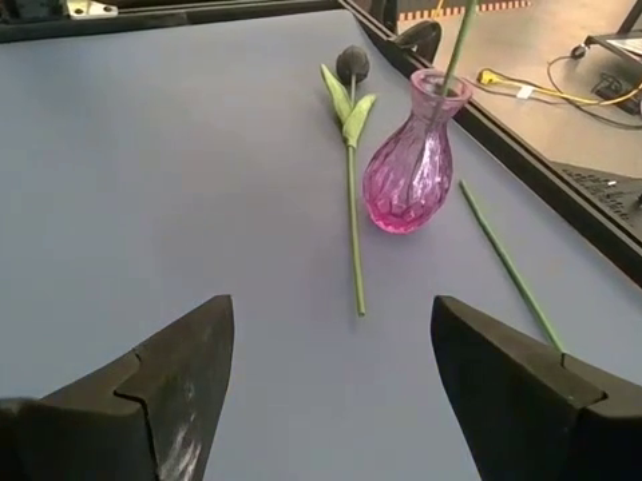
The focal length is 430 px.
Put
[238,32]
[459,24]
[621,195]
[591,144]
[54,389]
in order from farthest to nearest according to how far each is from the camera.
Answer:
1. [459,24]
2. [591,144]
3. [621,195]
4. [238,32]
5. [54,389]

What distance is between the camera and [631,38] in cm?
264.5

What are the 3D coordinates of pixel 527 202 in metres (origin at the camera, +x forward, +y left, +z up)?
(0.375, -0.174, 0.032)

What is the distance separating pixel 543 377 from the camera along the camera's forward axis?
0.221ft

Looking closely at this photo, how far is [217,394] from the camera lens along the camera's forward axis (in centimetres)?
9.0

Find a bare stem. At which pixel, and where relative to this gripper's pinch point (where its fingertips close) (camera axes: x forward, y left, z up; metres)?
(508,267), offset (0.210, -0.132, -0.001)

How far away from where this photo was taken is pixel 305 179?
35.5 centimetres

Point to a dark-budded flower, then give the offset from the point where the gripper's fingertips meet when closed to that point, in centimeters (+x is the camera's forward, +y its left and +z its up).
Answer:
(352, 174), offset (25.5, -2.2, 7.5)

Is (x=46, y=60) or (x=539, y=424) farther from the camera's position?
(x=46, y=60)

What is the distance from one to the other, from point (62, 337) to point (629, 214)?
0.944m

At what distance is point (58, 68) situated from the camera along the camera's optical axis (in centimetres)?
41.5

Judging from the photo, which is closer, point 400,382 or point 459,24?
point 400,382

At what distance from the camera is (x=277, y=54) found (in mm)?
490

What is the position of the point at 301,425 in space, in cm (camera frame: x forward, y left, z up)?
(22.6, 1.0, -9.8)

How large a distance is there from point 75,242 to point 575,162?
217.0cm

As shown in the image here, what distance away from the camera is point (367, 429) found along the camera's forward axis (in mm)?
229

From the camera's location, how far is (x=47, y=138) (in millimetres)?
346

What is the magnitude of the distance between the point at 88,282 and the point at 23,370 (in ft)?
0.204

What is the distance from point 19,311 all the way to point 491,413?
26.7 cm
